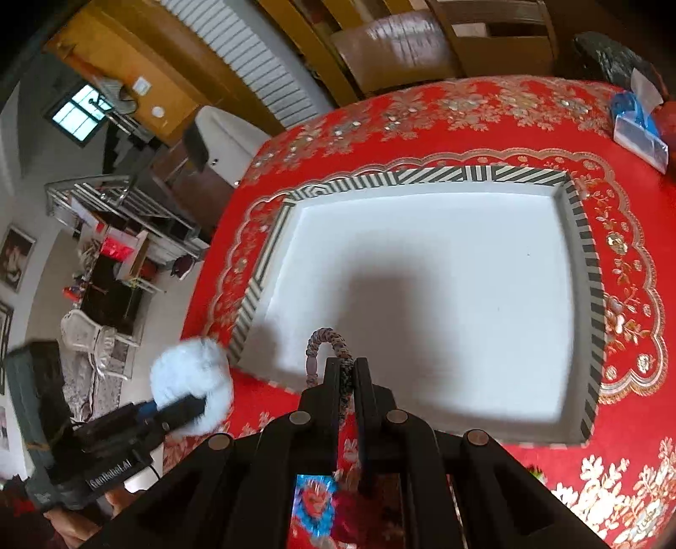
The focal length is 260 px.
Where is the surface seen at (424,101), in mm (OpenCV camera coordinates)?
(141, -330, 328)

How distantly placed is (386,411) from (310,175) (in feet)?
1.224

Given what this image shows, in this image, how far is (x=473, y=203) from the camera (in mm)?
220

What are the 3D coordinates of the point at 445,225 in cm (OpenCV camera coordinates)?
(9.9, -6.9, 22.7)

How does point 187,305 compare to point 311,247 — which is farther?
point 187,305

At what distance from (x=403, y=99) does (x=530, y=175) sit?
30.8cm

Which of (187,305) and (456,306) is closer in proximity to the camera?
(456,306)

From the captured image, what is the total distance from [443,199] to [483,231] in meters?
0.057

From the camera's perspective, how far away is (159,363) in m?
0.155

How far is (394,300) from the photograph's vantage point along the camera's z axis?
226 mm

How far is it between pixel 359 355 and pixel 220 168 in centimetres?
83.2

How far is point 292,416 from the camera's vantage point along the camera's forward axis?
7.7cm

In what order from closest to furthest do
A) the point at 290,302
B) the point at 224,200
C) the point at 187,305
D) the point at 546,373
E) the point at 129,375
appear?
the point at 546,373 → the point at 290,302 → the point at 224,200 → the point at 187,305 → the point at 129,375

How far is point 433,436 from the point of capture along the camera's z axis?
6.6cm

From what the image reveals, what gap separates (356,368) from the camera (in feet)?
0.358

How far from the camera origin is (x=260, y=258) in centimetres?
28.6

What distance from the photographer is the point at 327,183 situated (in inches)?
11.06

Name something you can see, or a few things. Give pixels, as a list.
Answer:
- dark beaded bracelet [328,337]
